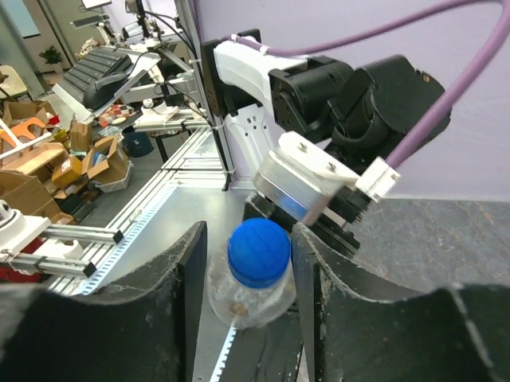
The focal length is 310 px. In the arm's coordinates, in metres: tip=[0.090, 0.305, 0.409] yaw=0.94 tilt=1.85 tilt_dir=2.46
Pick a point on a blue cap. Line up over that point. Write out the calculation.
Blue cap: at (259, 251)
Spot straight below the gripper: below the image
Gap right in the image ≈ 0.004 m
Gap up in the image ≈ -0.013 m (as if seen from straight overhead; perspective puts the point's pixel above the landing spot)
Image right, in the arm's axes = (cos(yaw), sin(yaw)) = (cos(0.94), sin(0.94)) = (0.590, 0.808)
Image up, in the arm's axes = (-sin(yaw), cos(yaw)) = (-0.808, 0.590)
Move = gap right × image right + gap up × image up = 0.004 × (0.590, 0.808) + (-0.013) × (-0.808, 0.590) = (0.013, -0.004) m
Goal = tip + move = (0.090, 0.305) + (0.013, -0.004) = (0.103, 0.301) m
Length of the move = √(0.013² + (-0.004)²) = 0.014 m
Lined up already (within 0.02 m)? 0.014 < 0.02, so yes
